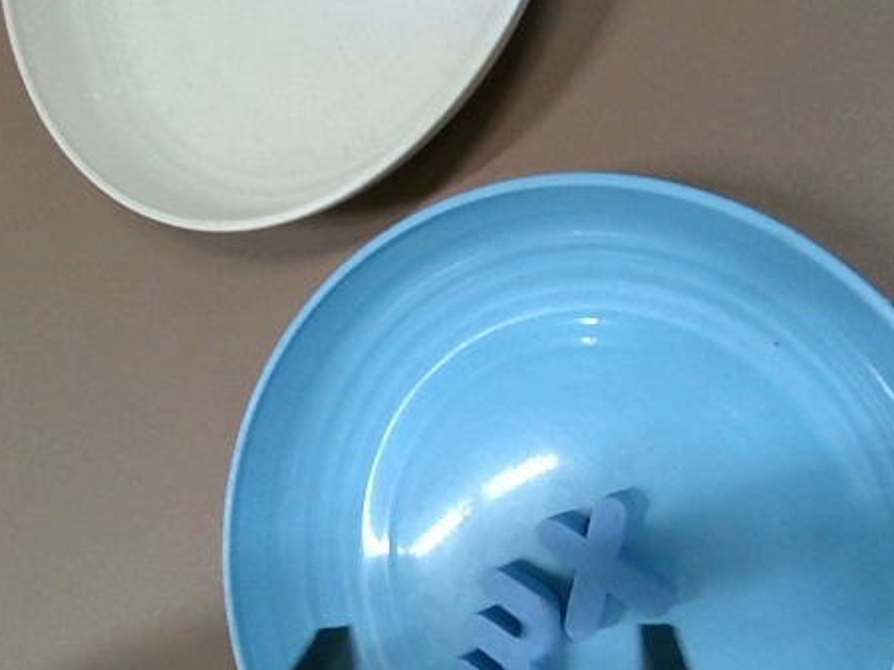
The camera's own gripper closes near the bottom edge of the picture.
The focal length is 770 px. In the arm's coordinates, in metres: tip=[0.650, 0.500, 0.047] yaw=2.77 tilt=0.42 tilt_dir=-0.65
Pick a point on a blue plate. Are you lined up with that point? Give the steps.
Blue plate: at (783, 394)
Spot straight below the gripper: (553, 613)
Gap right in the picture ≈ 0.056 m
Gap up in the picture ≈ 0.055 m
Picture right, in the arm's axes = (cos(yaw), sin(yaw)) = (cos(2.77), sin(2.77)) = (-0.932, 0.363)
Picture up, in the arm's axes = (-sin(yaw), cos(yaw)) = (-0.363, -0.932)
Move = gap right * picture right + gap up * picture up = 0.056 * (-0.932, 0.363) + 0.055 * (-0.363, -0.932) = (-0.072, -0.031) m
New position = tip + move = (0.650, 0.500) + (-0.072, -0.031) = (0.578, 0.469) m
Length of the move = sqrt((-0.072)^2 + (-0.031)^2) = 0.078 m
Lined up (within 0.02 m)? 0.078 >= 0.02, so no
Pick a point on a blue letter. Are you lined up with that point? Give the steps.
Blue letter: at (513, 643)
Spot straight below the gripper: (553, 613)
Gap right in the picture ≈ -0.012 m
Gap up in the picture ≈ -0.009 m
Picture right, in the arm's axes = (cos(yaw), sin(yaw)) = (cos(2.77), sin(2.77)) = (-0.932, 0.363)
Picture up, in the arm's axes = (-sin(yaw), cos(yaw)) = (-0.363, -0.932)
Move = gap right * picture right + gap up * picture up = -0.012 * (-0.932, 0.363) + (-0.009) * (-0.363, -0.932) = (0.014, 0.004) m
New position = tip + move = (0.650, 0.500) + (0.014, 0.004) = (0.664, 0.504) m
Length of the move = sqrt(0.014^2 + 0.004^2) = 0.015 m
Lined up (within 0.02 m)? 0.015 < 0.02, so yes
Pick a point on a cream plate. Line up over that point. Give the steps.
Cream plate: at (265, 38)
Spot straight below the gripper: (553, 613)
Gap right in the picture ≈ -0.092 m
Gap up in the picture ≈ 0.163 m
Picture right, in the arm's axes = (cos(yaw), sin(yaw)) = (cos(2.77), sin(2.77)) = (-0.932, 0.363)
Picture up, in the arm's axes = (-sin(yaw), cos(yaw)) = (-0.363, -0.932)
Move = gap right * picture right + gap up * picture up = -0.092 * (-0.932, 0.363) + 0.163 * (-0.363, -0.932) = (0.027, -0.185) m
New position = tip + move = (0.650, 0.500) + (0.027, -0.185) = (0.677, 0.315) m
Length of the move = sqrt(0.027^2 + (-0.185)^2) = 0.187 m
Already lined up (within 0.02 m)? 0.187 >= 0.02, so no
